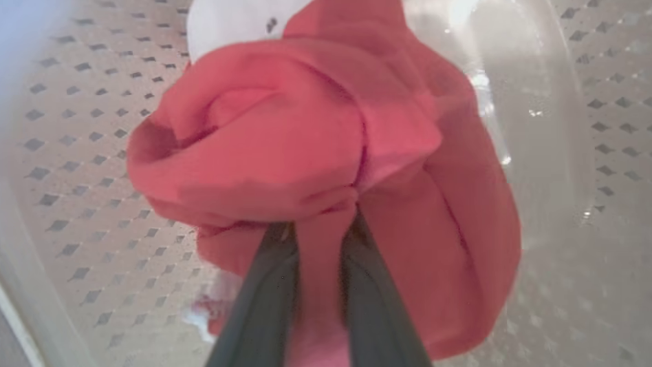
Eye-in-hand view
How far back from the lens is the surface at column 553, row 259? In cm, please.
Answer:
Approximately 22.2 centimetres.
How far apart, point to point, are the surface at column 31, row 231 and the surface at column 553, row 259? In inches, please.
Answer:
11.8 inches or so.
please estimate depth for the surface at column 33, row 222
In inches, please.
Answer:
About 6.3 inches.
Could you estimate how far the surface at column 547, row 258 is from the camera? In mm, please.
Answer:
Its depth is about 222 millimetres.
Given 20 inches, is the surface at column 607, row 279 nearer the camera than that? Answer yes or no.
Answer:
yes
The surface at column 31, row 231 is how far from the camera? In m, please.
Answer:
Around 0.161 metres.
